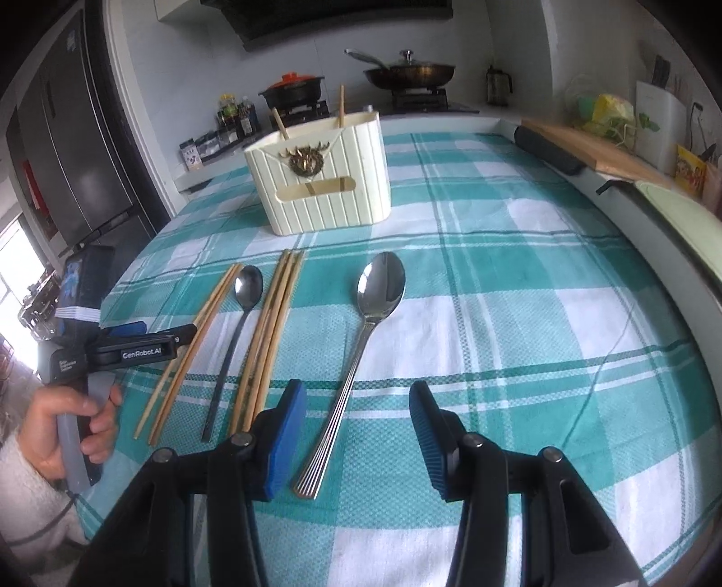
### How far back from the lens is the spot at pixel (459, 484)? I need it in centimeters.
6.5cm

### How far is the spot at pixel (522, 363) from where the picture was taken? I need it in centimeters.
16.9cm

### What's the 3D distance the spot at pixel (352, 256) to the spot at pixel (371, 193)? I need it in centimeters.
8.1cm

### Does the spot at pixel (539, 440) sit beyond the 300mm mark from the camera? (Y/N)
N

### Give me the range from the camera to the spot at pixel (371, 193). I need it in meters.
0.298m

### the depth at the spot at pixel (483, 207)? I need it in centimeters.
31.5cm

